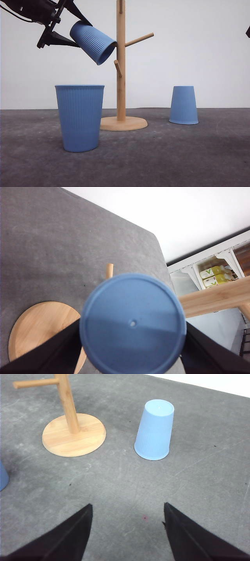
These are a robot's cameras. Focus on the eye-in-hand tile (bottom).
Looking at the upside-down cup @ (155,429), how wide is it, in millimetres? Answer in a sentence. My estimate is 68 millimetres.
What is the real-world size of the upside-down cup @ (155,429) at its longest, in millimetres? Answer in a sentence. I'd put the upside-down cup @ (155,429) at 126 millimetres.
